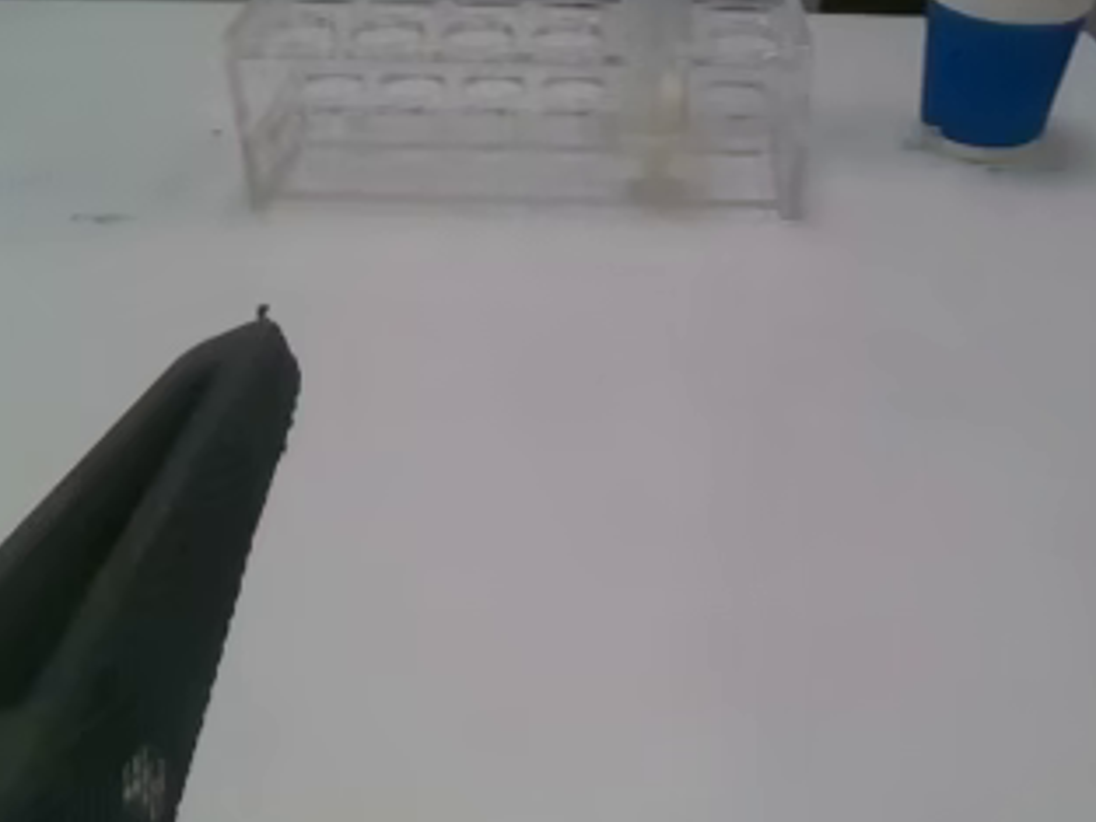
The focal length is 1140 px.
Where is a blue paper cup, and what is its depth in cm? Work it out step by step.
Location: (1010, 8)
Endpoints: (929, 36), (1072, 46)
Span in pixels = √((1072 − 929)² + (46 − 36)²) = 143 px
True span ≈ 6.2 cm
Distance = focal length × true span / span in pixels = 1140 × 6.2 / 143 = 49.4 cm
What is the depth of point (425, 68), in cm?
50.1
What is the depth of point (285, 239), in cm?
47.0
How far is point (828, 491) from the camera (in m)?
0.358
